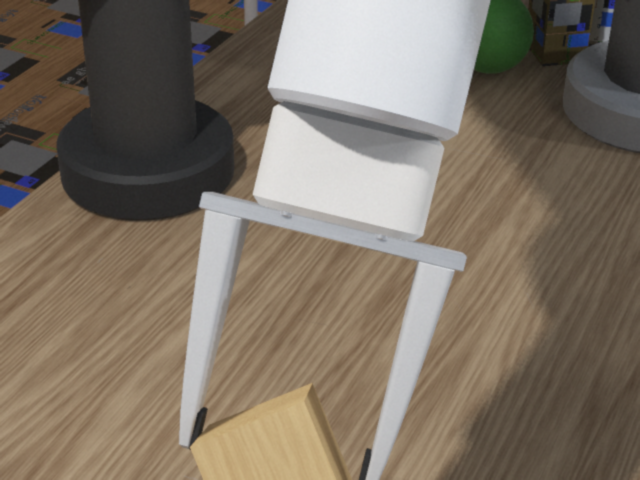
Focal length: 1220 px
The image puts pixel <359, 165> at a depth of 42.2 centimeters.
The depth of pixel <533, 40> is 102.6 centimeters.
In this photo, of pixel <84, 84> and pixel <272, 218>, the more distant one is pixel <84, 84>.
